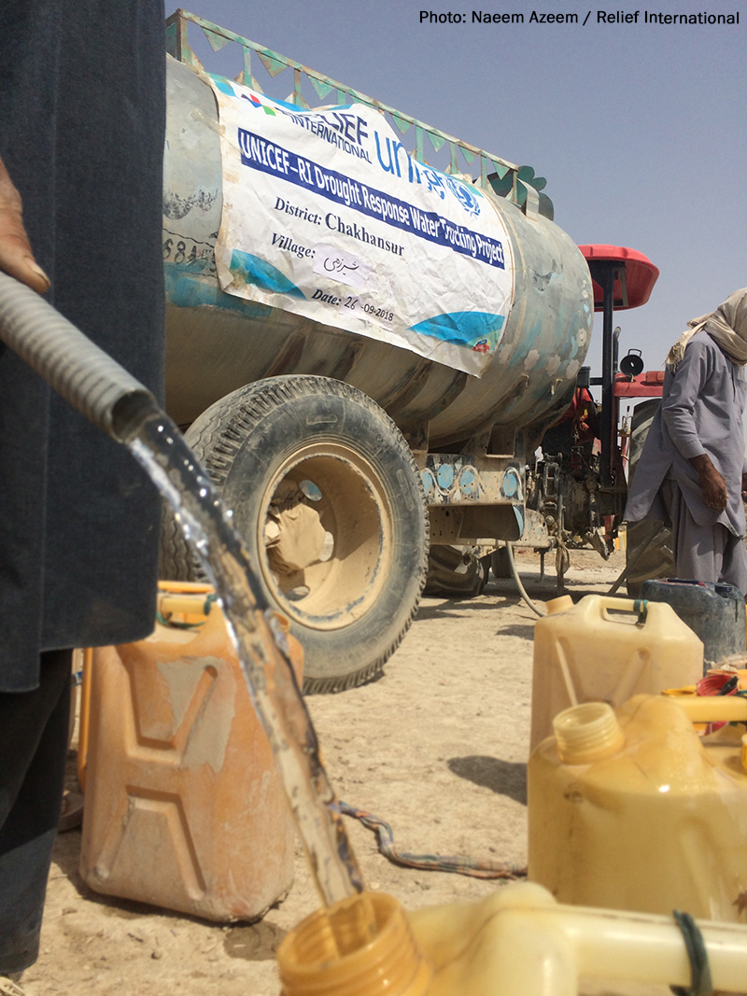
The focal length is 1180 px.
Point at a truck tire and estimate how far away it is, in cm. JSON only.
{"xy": [326, 516], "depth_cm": 409.7}
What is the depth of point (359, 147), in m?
4.046
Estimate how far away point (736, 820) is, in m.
2.118
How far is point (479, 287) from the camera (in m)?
4.480
